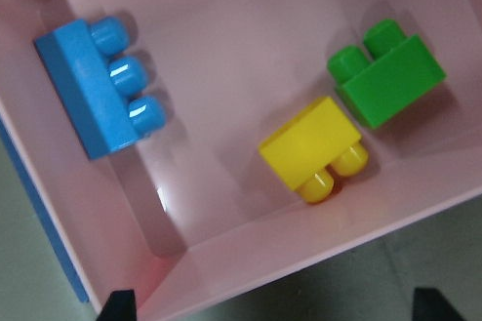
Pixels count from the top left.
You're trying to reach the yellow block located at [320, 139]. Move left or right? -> Right
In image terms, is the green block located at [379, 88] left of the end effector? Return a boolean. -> False
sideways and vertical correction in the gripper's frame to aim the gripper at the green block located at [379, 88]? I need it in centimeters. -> Right: 8.1 centimeters, up: 7.0 centimeters
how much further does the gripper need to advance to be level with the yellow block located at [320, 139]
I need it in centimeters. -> 16.2 centimeters
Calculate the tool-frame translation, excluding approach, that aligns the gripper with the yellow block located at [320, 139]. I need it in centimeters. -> Right: 4.2 centimeters, up: 3.4 centimeters
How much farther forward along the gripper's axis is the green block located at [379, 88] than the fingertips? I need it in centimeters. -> 16.2 centimeters
